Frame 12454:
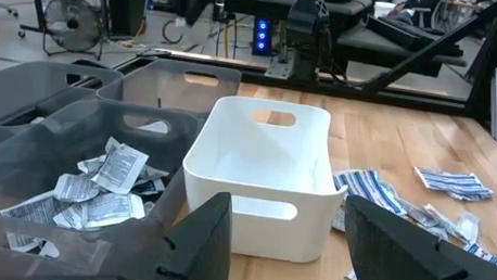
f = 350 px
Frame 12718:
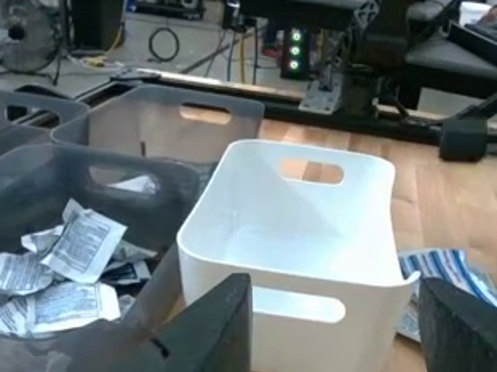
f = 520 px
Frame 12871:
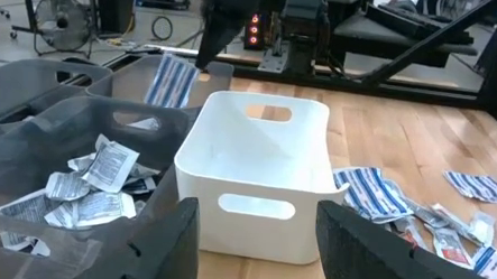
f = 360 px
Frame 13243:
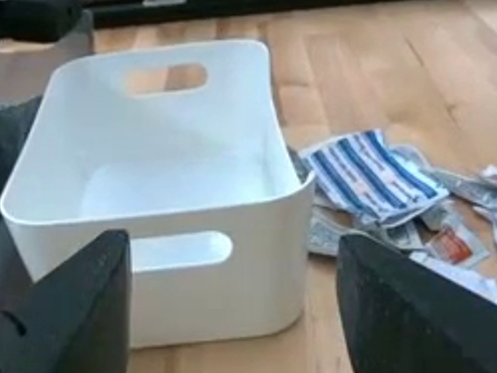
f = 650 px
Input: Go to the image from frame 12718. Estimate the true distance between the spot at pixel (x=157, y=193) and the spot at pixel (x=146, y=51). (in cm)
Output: 358.7 centimetres
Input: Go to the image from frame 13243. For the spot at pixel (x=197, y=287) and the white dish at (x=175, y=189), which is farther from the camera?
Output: The white dish at (x=175, y=189)
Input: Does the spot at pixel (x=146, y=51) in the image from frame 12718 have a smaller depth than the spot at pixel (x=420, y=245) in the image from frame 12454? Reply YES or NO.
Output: NO
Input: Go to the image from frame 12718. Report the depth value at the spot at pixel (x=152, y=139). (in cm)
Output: 59.9 centimetres
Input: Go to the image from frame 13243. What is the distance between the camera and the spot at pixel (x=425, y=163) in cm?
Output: 42.5 centimetres
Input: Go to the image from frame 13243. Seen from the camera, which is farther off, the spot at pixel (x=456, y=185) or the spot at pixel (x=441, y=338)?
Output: The spot at pixel (x=456, y=185)
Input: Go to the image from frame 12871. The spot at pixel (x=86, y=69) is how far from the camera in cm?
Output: 47.6 centimetres
